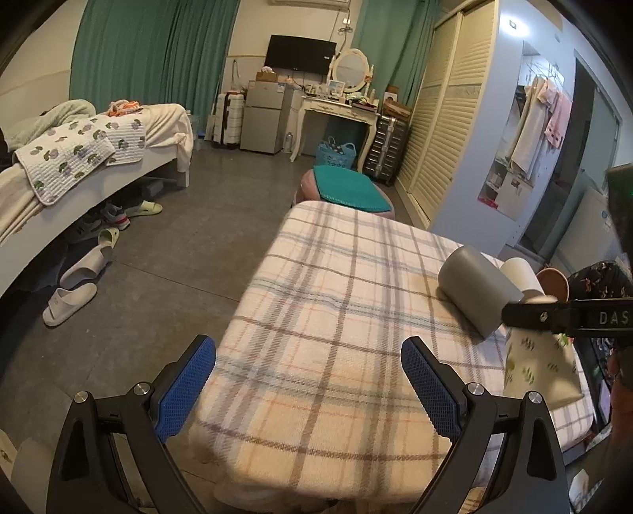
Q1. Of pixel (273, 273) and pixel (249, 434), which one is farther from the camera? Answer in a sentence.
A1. When pixel (249, 434) and pixel (273, 273) are compared by camera distance, the farther is pixel (273, 273).

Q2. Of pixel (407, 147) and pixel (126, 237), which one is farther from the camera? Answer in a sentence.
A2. When pixel (126, 237) and pixel (407, 147) are compared by camera distance, the farther is pixel (407, 147).

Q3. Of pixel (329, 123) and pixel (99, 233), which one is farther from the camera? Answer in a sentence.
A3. When pixel (99, 233) and pixel (329, 123) are compared by camera distance, the farther is pixel (329, 123).

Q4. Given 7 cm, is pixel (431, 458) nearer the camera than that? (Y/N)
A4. N

